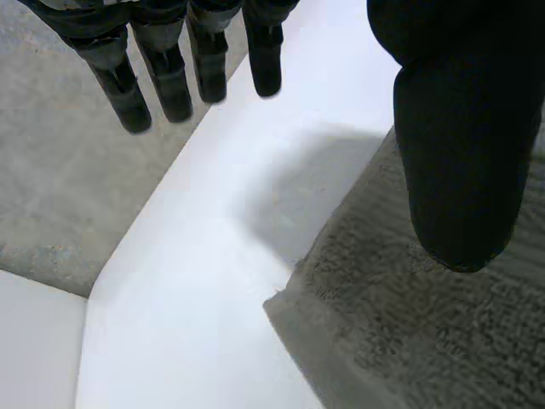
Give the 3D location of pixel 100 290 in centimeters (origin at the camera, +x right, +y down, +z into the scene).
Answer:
(-25.6, 12.3, 49.2)

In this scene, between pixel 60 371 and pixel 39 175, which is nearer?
pixel 60 371

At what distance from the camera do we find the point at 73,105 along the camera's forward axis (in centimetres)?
45.8

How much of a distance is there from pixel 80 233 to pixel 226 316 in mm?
410

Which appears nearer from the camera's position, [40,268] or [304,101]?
[304,101]

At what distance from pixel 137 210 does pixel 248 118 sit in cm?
27.8

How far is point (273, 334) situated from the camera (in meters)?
0.165

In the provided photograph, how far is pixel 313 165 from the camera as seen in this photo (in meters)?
0.216

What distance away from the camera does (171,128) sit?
1.712ft

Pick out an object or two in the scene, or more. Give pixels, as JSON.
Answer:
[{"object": "towel", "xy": [410, 324]}]

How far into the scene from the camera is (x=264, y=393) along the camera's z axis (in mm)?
151

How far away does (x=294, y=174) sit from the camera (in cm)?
22.9

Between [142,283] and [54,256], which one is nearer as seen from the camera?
[142,283]

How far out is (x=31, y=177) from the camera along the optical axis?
463 mm

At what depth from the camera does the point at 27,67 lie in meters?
0.425

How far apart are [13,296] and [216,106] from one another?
380mm

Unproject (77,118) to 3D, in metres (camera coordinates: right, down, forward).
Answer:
(-0.275, -0.125, 0.464)

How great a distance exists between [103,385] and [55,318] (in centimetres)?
20.0
